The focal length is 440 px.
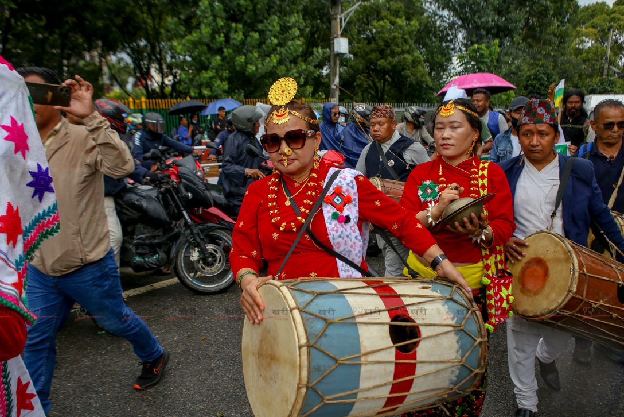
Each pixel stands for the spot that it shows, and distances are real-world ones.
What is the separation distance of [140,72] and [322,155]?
60.3ft

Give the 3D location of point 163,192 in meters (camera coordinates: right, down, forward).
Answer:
(-1.65, -0.18, 4.88)

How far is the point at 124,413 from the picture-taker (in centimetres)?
285

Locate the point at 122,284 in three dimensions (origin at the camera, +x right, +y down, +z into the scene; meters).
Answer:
(-2.22, 0.88, 5.12)

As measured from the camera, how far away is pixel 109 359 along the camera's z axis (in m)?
3.52

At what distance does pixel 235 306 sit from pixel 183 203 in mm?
1303

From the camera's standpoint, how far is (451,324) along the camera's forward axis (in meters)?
1.78

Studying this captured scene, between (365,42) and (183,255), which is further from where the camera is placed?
(365,42)

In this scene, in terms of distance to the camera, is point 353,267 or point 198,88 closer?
point 353,267

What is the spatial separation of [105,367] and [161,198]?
1997 mm

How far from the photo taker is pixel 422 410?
2410 mm

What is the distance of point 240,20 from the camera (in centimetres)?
1561

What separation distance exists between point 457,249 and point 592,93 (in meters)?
31.9

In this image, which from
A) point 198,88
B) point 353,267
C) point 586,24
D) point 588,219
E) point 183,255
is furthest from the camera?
point 586,24

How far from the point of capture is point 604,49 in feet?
140

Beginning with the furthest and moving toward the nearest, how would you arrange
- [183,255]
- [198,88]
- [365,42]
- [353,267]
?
1. [365,42]
2. [198,88]
3. [183,255]
4. [353,267]

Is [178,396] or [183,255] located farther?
[183,255]

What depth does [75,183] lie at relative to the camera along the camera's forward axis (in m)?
2.58

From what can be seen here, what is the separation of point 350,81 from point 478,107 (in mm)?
28559

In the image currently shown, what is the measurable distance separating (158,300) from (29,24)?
15.2 meters

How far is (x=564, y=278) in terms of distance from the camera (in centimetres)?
216

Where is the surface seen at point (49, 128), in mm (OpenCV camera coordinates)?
(-1493, -451, 2502)

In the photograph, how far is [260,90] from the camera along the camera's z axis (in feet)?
56.7
